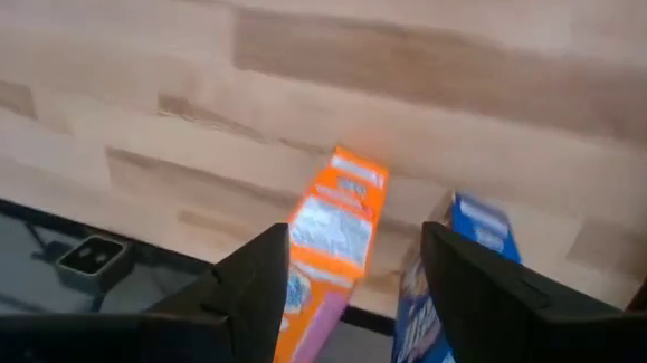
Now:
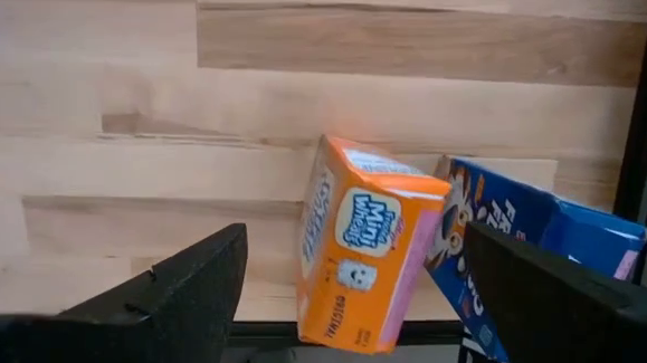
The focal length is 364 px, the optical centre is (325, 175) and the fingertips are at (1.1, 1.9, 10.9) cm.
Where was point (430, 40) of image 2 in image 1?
[460, 73]
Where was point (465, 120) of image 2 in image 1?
[481, 159]
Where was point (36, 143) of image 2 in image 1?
[115, 110]
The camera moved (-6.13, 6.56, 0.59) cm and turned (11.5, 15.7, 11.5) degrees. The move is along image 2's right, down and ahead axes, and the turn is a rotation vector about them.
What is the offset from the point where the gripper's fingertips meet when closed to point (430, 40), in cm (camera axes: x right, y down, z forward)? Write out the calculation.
Same point in image 1: (460, 73)
Lens distortion: small
Corrected for the turn = (460, 73) rotated by (-11.5, -15.7, -11.5) degrees = (338, 139)
Shift in y = 139 - 40 = 99 px
Pixels from centre = 139 - 175 = -36 px
Depth = (focal length * move down - pixels from centre * move ahead) / shift = (364 * 6.56 - (-36) * 0.59) / 99 = (2387.84 - (-21.24)) / 99 = 2409.08 / 99 = 24.3 cm
Right of the camera = (x - centre x) * depth / focal length = (430 - 325) * 24.3 / 364 = 7.0 cm
Down from the camera = (y - centre y) * depth / focal length = (40 - 175) * 24.3 / 364 = -9.0 cm
From the fingertips = (right, down, depth) - fingertips = (7.0, -9.0, 24.3) - (1.1, 1.9, 10.9) = (5.9, -10.9, 13.4) cm
Would closing now pinch that exact spot? no
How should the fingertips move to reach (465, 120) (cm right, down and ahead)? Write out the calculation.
Same point in image 1: (481, 159)
Lens distortion: small
Corrected for the turn = (481, 159) rotated by (-11.5, -15.7, -11.5) degrees = (375, 212)
Shift in y = 212 - 120 = 92 px
Pixels from centre = 212 - 175 = 37 px
Depth = (focal length * move down - pixels from centre * move ahead) / shift = (364 * 6.56 - 37 * 0.59) / 92 = (2387.84 - 21.83) / 92 = 2366.01 / 92 = 25.7 cm
Right of the camera = (x - centre x) * depth / focal length = (465 - 325) * 25.7 / 364 = 9.9 cm
Down from the camera = (y - centre y) * depth / focal length = (120 - 175) * 25.7 / 364 = -3.9 cm
From the fingertips = (right, down, depth) - fingertips = (9.9, -3.9, 25.7) - (1.1, 1.9, 10.9) = (8.8, -5.8, 14.8) cm
Would closing now pinch that exact spot? no
